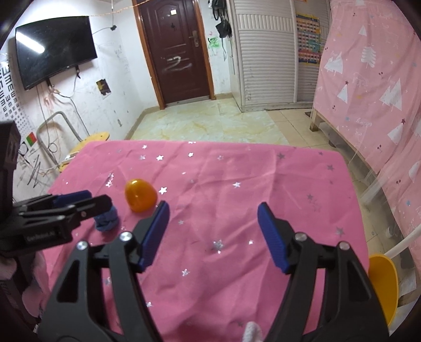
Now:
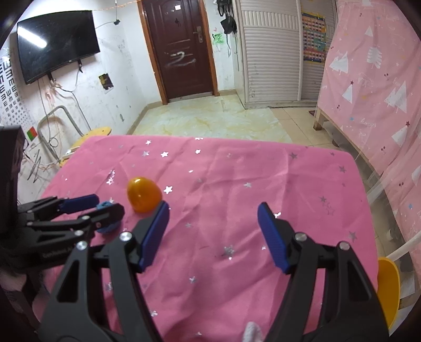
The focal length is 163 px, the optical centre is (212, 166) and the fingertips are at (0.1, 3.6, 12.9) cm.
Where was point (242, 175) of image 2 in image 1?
[231, 176]
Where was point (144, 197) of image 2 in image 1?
[141, 197]
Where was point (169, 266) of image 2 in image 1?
[162, 260]
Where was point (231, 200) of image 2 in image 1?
[221, 199]
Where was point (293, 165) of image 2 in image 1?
[281, 165]
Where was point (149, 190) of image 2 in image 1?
[145, 191]
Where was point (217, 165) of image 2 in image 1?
[208, 167]
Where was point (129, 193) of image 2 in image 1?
[127, 194]
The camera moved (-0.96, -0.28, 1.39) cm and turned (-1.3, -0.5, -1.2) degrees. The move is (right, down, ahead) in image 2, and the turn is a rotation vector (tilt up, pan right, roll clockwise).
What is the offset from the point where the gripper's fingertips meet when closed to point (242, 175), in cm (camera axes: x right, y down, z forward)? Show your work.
Match in image 1: (231, 176)
Lens distortion: small
Corrected for the turn = (231, 176) rotated by (1.3, 0.5, 1.2) degrees = (232, 173)
Shift in x = 232 − 242 = -10 px
Pixels from centre = 232 − 212 = 20 px
Depth = (focal length × move right − pixels from centre × move ahead) / shift = (163 × (-0.96) − 20 × 1.39) / (-10) = (-156.48 − 27.8) / (-10) = -184.28 / (-10) = 18.4 cm
Right of the camera = (x − centre x) × depth / focal length = (242 − 212) × 18.4 / 163 = 3.4 cm
Down from the camera = (y − centre y) × depth / focal length = (175 − 166) × 18.4 / 163 = 1.0 cm
From the fingertips = (right, down, depth) − fingertips = (3.4, 1.0, 18.4) − (0.1, 3.6, 12.9) = (3.3, -2.6, 5.5) cm
Between the fingers? no
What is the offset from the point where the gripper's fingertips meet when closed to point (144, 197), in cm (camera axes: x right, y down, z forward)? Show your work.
Match in image 1: (141, 197)
Lens distortion: small
Corrected for the turn = (141, 197) rotated by (1.3, 0.5, 1.2) degrees = (142, 192)
Shift in y = 192 − 197 = -5 px, too small to triangulate
Depth by eye ≈ 16.3 cm
Right of the camera ≈ -7.4 cm
Down from the camera ≈ 3.4 cm
From the fingertips = (right, down, depth) − fingertips = (-7.4, 3.4, 16.3) − (0.1, 3.6, 12.9) = (-7.5, -0.2, 3.4) cm
Between the fingers? no
